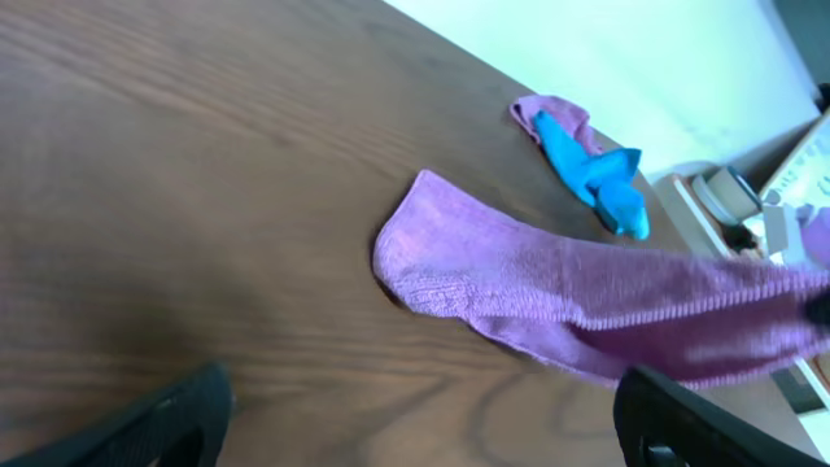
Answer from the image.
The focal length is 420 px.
Relative to the gripper, the cloth at (739, 322) is on the right.
The forward offset of the cloth at (739, 322) from the gripper's fingertips along the tool axis is 10.5 cm.
